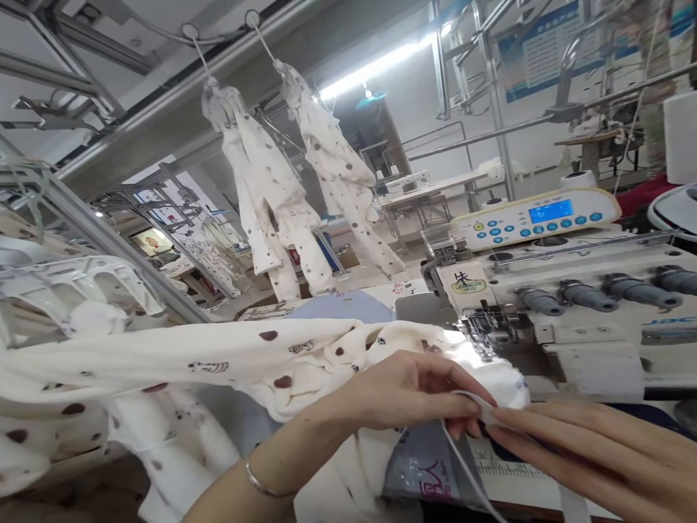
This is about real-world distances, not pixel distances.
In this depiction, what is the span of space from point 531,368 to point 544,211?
0.249 m

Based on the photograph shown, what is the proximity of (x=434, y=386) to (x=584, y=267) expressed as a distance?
210mm

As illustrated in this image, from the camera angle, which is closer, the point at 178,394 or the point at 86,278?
the point at 86,278

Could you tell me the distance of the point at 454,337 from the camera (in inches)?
11.86

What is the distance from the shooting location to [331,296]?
2.558 feet

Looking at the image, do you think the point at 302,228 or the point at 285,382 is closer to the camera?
the point at 285,382

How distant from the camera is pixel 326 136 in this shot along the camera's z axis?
866mm

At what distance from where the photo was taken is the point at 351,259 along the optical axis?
2844 millimetres

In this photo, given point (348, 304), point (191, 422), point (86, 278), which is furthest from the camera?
point (348, 304)

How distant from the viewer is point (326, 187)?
1041 millimetres

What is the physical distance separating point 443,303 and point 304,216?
861 mm

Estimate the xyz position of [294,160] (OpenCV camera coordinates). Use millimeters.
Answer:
(-571, -1392, 2335)

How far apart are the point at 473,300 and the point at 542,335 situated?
79mm

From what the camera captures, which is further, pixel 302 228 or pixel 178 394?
pixel 302 228

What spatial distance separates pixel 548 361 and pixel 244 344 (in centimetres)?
37.4

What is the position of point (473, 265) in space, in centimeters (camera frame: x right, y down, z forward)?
(13.4, 0.5, 27.0)

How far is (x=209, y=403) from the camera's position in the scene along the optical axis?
47.3 centimetres

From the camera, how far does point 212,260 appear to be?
299.1 centimetres

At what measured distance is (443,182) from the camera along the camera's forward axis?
2.440 m

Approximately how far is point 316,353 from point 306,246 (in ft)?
2.034

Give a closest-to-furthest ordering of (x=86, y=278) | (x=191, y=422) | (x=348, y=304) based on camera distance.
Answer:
(x=86, y=278) < (x=191, y=422) < (x=348, y=304)

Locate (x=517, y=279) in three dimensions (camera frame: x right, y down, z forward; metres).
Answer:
(0.180, 0.026, 0.273)

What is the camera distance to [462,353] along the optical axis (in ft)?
0.941
